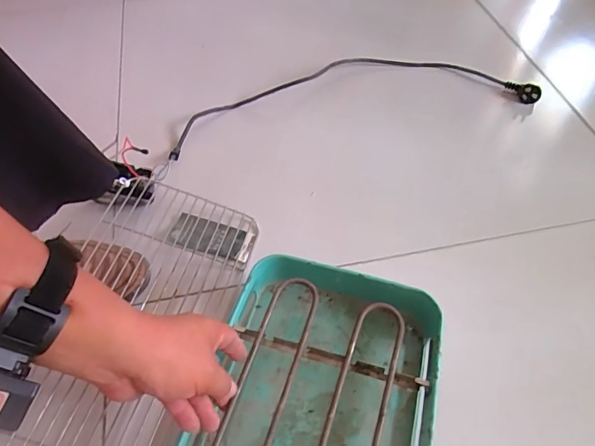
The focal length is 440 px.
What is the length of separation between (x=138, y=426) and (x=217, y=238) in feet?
0.83

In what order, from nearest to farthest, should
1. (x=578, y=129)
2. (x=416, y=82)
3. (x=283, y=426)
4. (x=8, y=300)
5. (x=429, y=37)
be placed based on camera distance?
1. (x=8, y=300)
2. (x=283, y=426)
3. (x=578, y=129)
4. (x=416, y=82)
5. (x=429, y=37)

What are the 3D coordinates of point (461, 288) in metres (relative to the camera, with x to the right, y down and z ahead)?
(0.217, 0.087, 0.581)

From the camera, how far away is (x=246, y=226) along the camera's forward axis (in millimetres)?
626

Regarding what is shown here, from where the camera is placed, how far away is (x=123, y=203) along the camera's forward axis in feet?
2.12

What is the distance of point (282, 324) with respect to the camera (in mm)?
523

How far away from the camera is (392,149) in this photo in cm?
75.1

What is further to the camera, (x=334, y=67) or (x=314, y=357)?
(x=334, y=67)

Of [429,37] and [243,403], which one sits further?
[429,37]

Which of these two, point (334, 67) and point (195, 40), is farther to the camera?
point (195, 40)

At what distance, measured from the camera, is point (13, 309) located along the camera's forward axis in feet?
0.89

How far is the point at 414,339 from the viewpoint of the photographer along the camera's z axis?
0.52 m

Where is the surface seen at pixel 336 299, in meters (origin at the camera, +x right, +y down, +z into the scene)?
(0.048, 0.094, 0.539)

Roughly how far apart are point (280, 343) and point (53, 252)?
25.0 cm

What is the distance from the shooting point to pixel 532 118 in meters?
0.76

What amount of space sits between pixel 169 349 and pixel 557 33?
1760 mm

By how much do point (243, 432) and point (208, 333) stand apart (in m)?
0.16

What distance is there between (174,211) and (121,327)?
1.169 feet

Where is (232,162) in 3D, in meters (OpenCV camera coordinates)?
(-0.114, -0.107, 0.766)

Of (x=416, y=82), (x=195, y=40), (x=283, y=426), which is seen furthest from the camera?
(x=195, y=40)

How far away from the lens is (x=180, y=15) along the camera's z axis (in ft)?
3.63

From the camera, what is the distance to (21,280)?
27.7cm

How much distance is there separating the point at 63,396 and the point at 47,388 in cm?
2.1
